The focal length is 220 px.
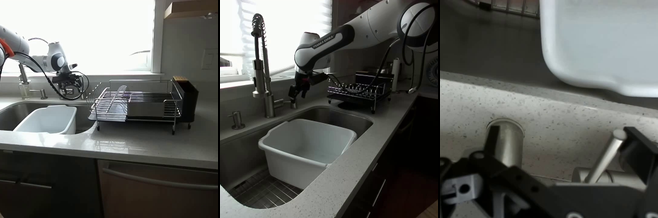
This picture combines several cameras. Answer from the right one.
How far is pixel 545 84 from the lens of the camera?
26.0cm

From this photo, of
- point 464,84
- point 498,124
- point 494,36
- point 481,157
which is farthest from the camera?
point 494,36

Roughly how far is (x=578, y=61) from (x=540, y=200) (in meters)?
0.204

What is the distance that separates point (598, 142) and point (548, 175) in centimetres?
8.4

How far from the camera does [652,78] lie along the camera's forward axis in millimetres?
260

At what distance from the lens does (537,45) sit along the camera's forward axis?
342mm

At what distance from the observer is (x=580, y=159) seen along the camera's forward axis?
28.6cm

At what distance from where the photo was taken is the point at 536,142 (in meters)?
0.268

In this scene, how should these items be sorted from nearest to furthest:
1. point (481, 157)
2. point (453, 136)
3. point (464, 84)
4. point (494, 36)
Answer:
1. point (481, 157)
2. point (464, 84)
3. point (453, 136)
4. point (494, 36)

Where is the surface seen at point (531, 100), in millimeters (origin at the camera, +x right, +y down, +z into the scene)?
(-19, -9, 231)

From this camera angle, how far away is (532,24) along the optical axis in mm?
390

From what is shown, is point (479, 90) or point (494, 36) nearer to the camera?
point (479, 90)

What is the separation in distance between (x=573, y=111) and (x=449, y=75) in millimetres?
136

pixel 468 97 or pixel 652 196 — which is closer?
pixel 652 196

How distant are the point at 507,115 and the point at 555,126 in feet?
0.186

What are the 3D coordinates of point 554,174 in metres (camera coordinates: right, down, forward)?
(0.006, 0.089, 0.304)

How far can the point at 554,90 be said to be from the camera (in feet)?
0.804

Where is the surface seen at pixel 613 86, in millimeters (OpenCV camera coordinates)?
(71, -25, 260)

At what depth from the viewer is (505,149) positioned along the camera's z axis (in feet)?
0.712

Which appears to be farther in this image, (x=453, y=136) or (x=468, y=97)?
(x=453, y=136)

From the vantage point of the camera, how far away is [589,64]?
26.3 cm

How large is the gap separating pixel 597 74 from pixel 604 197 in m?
0.185

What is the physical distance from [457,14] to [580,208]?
0.378 m
